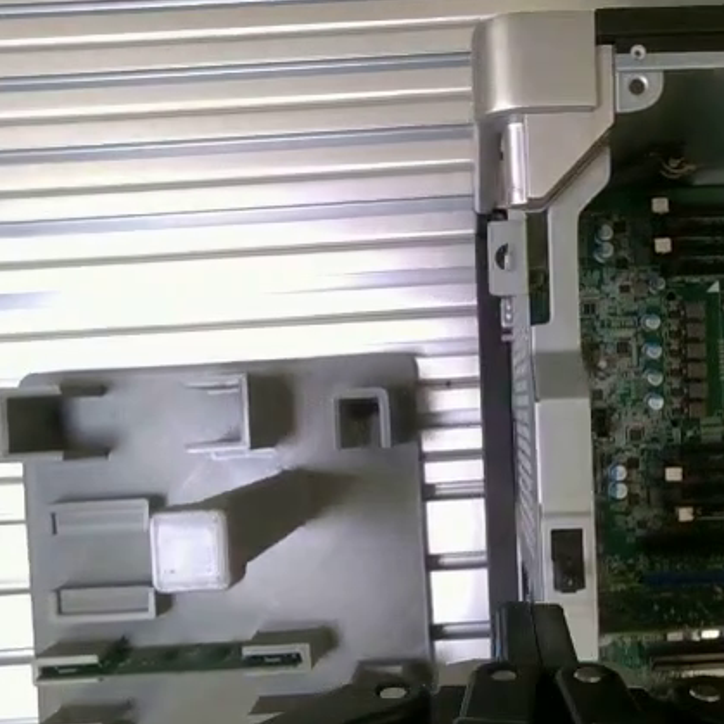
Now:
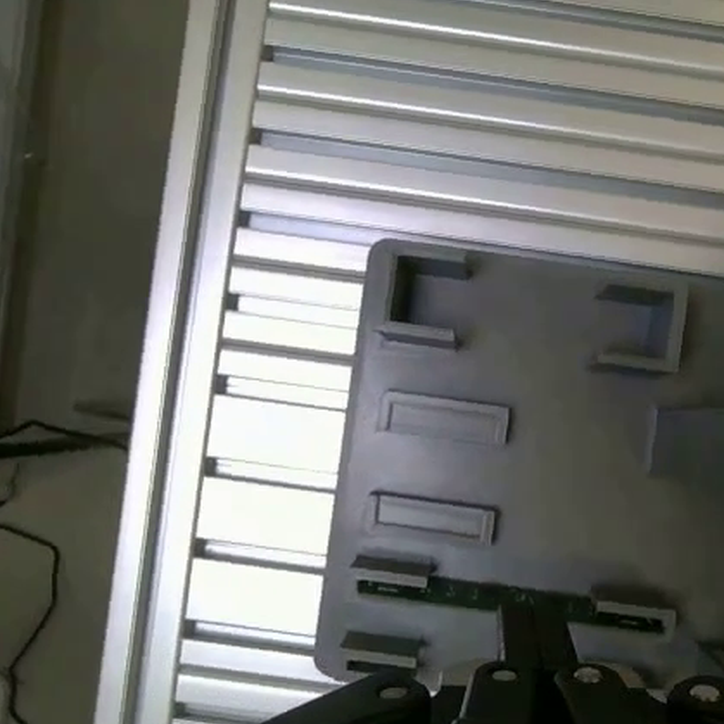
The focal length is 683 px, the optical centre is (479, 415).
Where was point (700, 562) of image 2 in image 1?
[345, 594]
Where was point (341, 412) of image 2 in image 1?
[22, 523]
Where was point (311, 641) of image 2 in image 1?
[36, 722]
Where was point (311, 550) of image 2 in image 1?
[22, 645]
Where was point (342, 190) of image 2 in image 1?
out of view
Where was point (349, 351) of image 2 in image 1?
[19, 473]
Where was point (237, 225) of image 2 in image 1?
out of view
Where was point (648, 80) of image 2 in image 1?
[226, 193]
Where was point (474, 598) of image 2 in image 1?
[145, 664]
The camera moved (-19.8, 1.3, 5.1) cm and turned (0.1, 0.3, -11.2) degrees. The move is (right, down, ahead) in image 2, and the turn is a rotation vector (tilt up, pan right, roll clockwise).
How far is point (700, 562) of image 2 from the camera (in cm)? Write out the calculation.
Match in image 1: (345, 594)
Lens distortion: small
With the camera's turn undone = (345, 594) rotated by (-0.1, -0.3, 11.2) degrees = (309, 566)
Disparity in x = 309 - 700 = -391 px
Pixels from centre = 309 - 479 = -170 px
Depth = (focal length * move right - pixels from centre * move ahead) / disparity = (683 * (-19.8) - (-170) * 5.1) / (-391) = (-13523.4 - (-867)) / (-391) = -12656.4 / (-391) = 32.4 cm
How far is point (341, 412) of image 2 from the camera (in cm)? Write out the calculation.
Match in image 1: (22, 523)
Lens distortion: small
With the camera's turn undone = (22, 523) rotated by (-0.1, -0.3, 11.2) degrees = (4, 433)
Disparity in x = 4 - 341 = -337 px
Pixels from centre = 4 - 479 = -475 px
Depth = (focal length * move right - pixels from centre * move ahead) / disparity = (683 * (-19.8) - (-475) * 5.1) / (-337) = (-13523.4 - (-2422.5)) / (-337) = -11100.9 / (-337) = 32.9 cm
